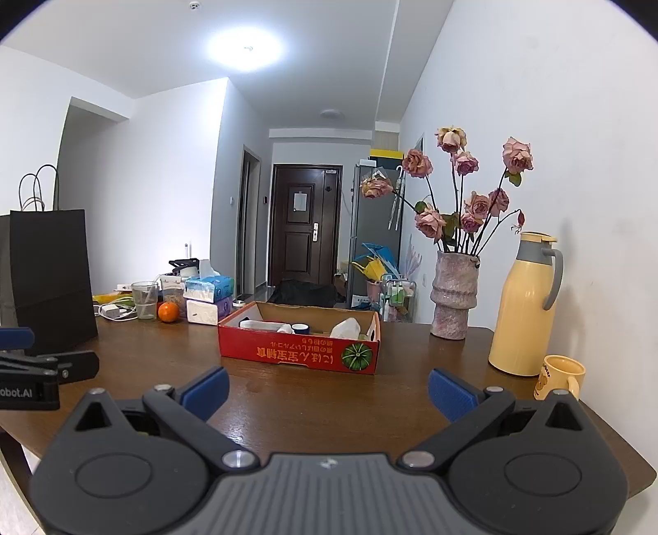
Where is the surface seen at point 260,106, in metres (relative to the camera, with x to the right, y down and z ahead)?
(-0.955, -2.628, 3.552)

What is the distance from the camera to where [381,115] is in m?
3.42

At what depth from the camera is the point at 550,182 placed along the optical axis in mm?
665

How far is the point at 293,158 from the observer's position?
15.838 feet

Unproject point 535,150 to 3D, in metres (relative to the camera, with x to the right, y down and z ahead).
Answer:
(0.641, -0.460, 0.718)

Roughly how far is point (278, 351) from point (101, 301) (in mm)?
749

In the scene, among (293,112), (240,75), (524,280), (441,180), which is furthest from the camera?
(293,112)

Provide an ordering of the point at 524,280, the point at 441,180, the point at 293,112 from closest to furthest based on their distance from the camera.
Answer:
the point at 524,280 < the point at 441,180 < the point at 293,112

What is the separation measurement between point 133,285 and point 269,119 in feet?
14.00

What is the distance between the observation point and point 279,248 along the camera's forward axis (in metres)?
5.19

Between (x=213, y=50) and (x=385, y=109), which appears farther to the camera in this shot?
(x=385, y=109)

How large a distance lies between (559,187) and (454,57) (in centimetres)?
135.2

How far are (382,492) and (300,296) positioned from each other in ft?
7.09

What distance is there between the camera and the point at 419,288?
2.32m

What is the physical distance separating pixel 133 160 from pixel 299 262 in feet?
10.41

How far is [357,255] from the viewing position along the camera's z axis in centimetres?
336.7

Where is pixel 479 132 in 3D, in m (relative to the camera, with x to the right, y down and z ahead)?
(0.695, -0.767, 1.151)

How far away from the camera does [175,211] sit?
2923mm

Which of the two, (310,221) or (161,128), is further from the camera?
(310,221)

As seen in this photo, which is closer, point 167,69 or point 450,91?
point 450,91

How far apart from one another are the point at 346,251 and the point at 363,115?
2273mm

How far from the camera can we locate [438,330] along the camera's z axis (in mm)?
840

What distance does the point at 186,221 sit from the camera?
294.4cm
